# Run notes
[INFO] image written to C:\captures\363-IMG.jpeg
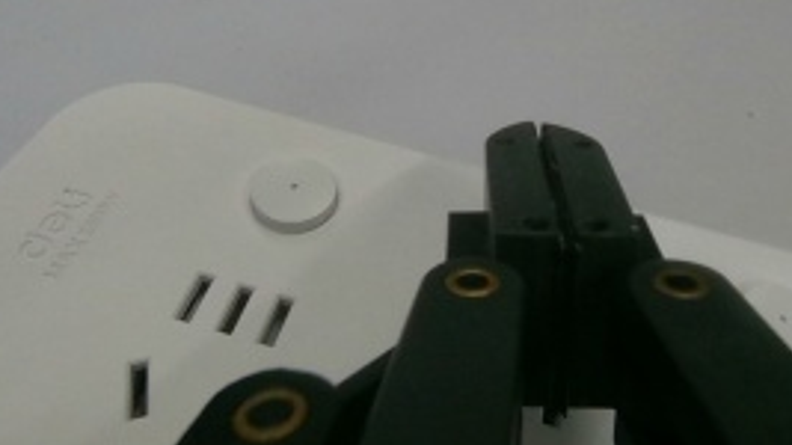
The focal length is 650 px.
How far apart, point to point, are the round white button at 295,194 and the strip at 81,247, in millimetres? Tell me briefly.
32 millimeters or so.
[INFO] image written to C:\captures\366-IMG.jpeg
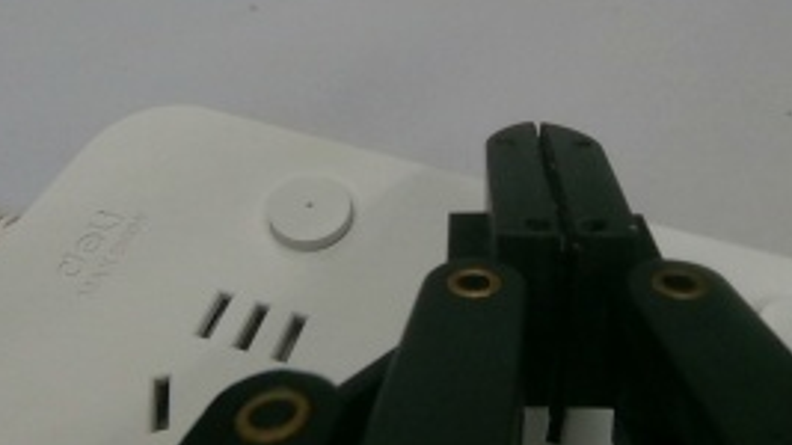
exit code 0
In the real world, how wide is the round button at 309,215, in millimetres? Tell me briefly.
About 14 millimeters across.
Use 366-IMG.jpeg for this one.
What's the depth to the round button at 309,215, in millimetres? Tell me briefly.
Depth: 110 millimeters.
